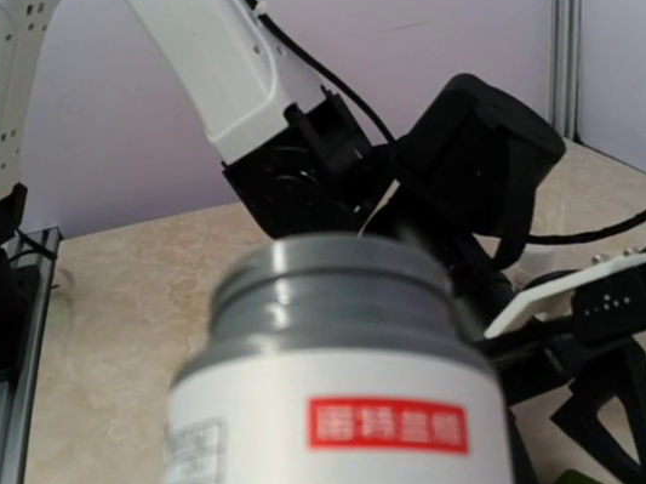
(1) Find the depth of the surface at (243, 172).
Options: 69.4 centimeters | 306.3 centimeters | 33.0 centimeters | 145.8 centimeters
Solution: 33.0 centimeters
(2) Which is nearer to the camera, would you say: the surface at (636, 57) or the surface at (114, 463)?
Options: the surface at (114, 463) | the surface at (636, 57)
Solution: the surface at (114, 463)
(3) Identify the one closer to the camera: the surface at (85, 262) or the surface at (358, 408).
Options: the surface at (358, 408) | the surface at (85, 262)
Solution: the surface at (358, 408)
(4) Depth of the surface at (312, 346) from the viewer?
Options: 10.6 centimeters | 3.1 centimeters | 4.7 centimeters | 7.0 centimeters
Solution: 7.0 centimeters
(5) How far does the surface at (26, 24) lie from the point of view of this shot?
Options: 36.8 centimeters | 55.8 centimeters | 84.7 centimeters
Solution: 36.8 centimeters
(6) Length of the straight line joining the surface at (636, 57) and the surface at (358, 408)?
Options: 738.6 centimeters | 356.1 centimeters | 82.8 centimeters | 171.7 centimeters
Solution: 82.8 centimeters
